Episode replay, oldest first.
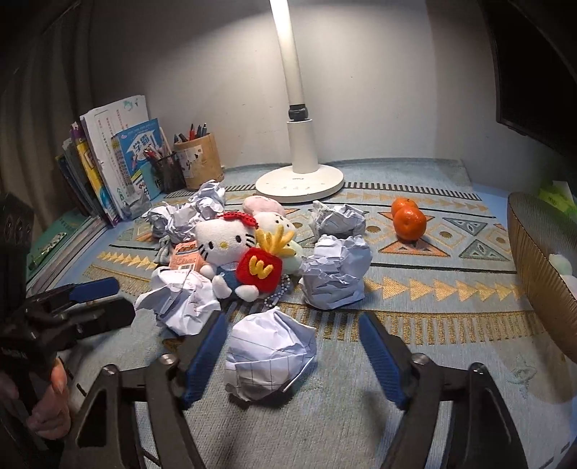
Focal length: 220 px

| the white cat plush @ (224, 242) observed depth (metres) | 0.189 |
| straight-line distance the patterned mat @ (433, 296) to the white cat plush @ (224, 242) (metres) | 0.197 |
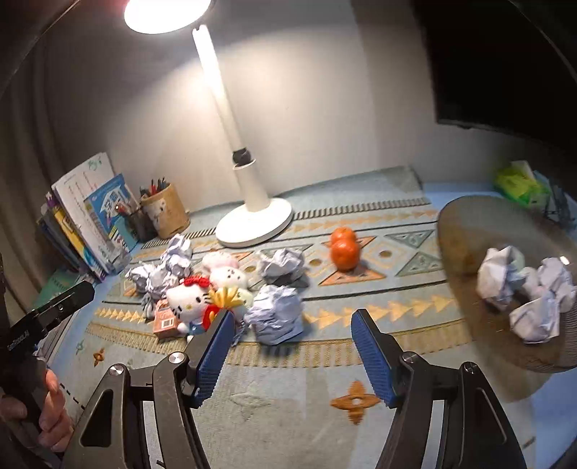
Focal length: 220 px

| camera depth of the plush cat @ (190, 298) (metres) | 0.234 |
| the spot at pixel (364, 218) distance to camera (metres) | 0.373 |
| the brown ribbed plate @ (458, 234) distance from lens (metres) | 0.226 |
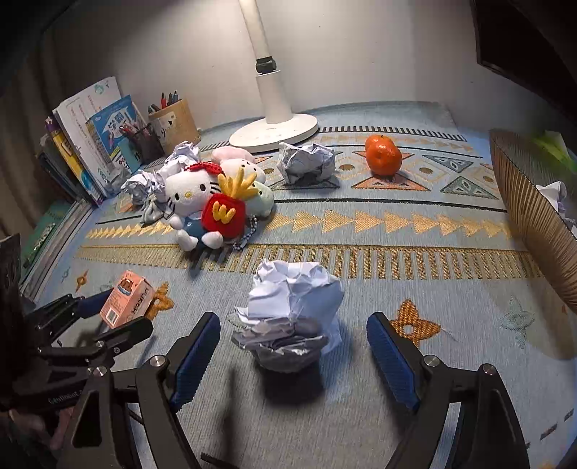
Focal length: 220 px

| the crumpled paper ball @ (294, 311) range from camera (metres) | 0.095 |
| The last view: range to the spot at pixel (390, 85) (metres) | 0.308 |
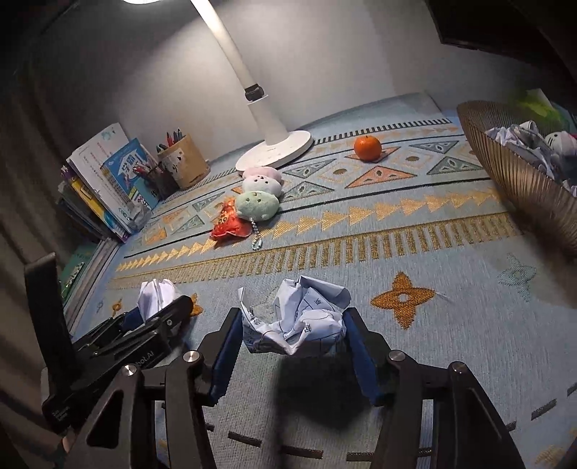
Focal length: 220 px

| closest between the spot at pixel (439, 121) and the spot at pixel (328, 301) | spot at pixel (328, 301) |
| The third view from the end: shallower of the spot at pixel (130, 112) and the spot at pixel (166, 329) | spot at pixel (166, 329) |
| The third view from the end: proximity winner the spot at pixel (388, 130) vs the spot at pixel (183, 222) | spot at pixel (388, 130) |
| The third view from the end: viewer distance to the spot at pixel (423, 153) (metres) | 0.390 |
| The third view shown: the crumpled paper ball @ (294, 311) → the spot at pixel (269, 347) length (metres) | 0.023 |
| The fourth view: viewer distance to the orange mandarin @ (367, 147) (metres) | 0.252 |
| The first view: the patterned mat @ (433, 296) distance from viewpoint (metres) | 0.173 |
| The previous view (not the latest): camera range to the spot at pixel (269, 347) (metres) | 0.099 |
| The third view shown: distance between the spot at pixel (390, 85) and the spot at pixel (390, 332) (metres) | 0.453 |
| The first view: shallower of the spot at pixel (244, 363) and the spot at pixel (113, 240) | spot at pixel (244, 363) |
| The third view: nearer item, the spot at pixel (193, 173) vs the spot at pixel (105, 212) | spot at pixel (193, 173) |
